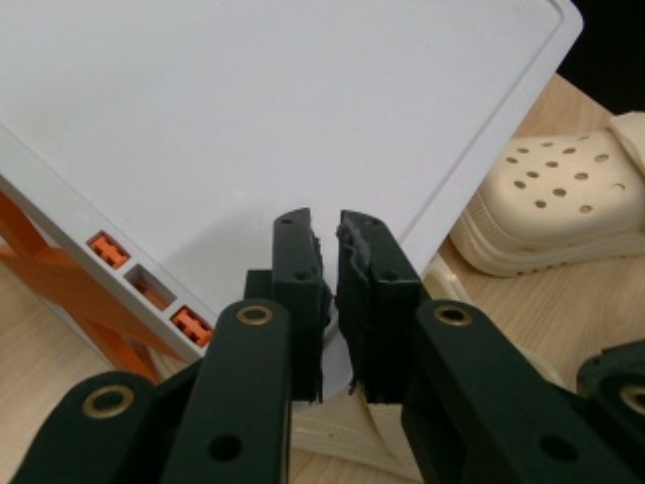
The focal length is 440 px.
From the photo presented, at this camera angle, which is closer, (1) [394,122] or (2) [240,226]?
(2) [240,226]

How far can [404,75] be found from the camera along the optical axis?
0.164m

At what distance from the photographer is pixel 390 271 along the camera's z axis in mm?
79

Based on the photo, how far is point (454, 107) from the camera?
0.536 feet

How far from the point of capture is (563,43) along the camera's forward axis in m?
0.206

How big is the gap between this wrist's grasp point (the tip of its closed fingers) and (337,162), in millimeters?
30

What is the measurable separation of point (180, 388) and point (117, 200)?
0.051 metres

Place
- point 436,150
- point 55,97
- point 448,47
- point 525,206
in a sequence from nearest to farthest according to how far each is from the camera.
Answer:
point 55,97, point 436,150, point 448,47, point 525,206

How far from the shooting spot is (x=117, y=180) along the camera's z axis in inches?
3.83

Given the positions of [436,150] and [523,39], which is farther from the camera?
[523,39]

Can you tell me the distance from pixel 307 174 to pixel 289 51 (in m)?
0.052

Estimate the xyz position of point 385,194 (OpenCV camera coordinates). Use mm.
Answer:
(18, -14, 127)

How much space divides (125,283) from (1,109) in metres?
0.053

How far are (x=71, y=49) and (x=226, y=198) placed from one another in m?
0.058

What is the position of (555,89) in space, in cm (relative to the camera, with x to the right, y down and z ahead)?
(25.7, -17.0, 51.0)

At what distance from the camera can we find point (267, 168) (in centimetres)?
11.8

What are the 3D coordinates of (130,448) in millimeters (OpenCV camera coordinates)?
(-22, 24, 48)

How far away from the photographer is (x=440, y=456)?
0.226ft

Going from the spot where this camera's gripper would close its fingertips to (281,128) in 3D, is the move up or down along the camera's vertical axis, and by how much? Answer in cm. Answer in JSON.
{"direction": "up", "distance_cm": 3.5}

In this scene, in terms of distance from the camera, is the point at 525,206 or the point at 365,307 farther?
the point at 525,206

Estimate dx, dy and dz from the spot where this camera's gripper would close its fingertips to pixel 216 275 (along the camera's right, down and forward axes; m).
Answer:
(-0.023, 0.005, -0.016)

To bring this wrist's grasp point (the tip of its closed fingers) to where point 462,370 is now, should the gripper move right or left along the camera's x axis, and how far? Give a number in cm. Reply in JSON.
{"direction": "right", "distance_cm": 1.9}

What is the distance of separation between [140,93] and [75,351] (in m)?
0.185

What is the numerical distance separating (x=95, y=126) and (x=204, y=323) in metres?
0.056

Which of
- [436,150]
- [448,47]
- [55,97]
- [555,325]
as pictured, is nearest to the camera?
[55,97]

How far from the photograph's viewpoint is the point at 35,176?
0.088 m

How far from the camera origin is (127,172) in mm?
99
